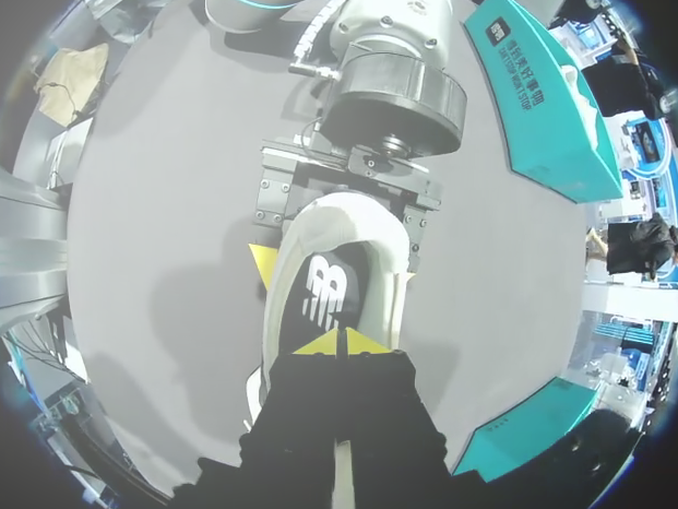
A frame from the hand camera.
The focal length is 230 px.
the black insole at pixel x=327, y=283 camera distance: 163 millimetres
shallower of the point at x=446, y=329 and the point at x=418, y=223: the point at x=418, y=223
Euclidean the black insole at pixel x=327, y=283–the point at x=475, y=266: 177 millimetres
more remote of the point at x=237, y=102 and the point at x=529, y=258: the point at x=529, y=258
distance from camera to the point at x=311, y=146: 139 millimetres
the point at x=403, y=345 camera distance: 217 millimetres
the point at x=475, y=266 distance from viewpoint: 232 millimetres
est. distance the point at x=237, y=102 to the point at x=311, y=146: 130 millimetres
